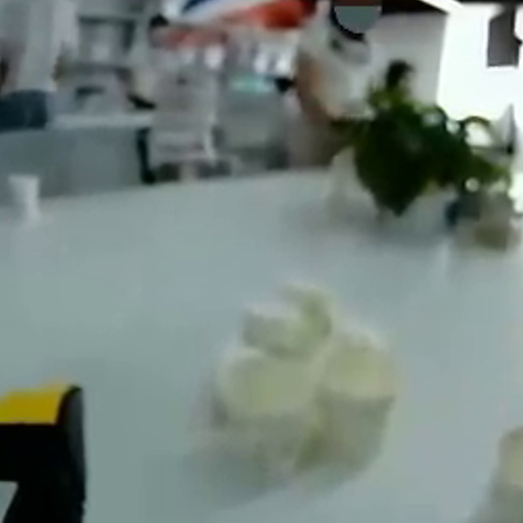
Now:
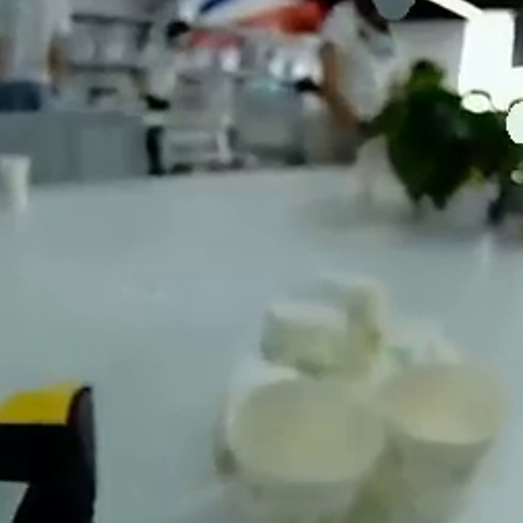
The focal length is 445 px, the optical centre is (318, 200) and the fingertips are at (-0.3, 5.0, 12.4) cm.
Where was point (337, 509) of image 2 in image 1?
[295, 440]
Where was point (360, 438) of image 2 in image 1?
[306, 394]
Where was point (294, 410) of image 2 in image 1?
[265, 377]
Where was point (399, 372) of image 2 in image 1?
[340, 352]
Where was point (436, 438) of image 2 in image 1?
[355, 395]
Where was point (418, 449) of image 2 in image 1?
[344, 401]
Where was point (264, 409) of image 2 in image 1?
[246, 375]
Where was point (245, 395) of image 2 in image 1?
[233, 367]
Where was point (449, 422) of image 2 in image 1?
[366, 386]
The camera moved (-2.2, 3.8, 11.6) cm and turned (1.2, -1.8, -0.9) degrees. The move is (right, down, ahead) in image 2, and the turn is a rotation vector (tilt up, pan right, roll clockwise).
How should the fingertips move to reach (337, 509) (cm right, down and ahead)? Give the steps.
Same point in image 1: (295, 440)
Lens distortion: too large to triangulate
Depth ≈ 16.6 cm
Right of the camera ≈ 0.9 cm
Down from the camera ≈ 14.0 cm
Offset = (right, down, depth) - fingertips = (0.9, 14.0, 16.6) - (-0.3, 5.0, 12.4) = (1.2, 9.0, 4.2) cm
Between the fingers? no
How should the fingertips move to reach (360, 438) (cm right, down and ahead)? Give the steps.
Same point in image 1: (306, 394)
Lens distortion: too large to triangulate
Depth ≈ 17.9 cm
Right of the camera ≈ 1.9 cm
Down from the camera ≈ 10.7 cm
Offset = (right, down, depth) - fingertips = (1.9, 10.7, 17.9) - (-0.3, 5.0, 12.4) = (2.2, 5.7, 5.5) cm
Between the fingers? no
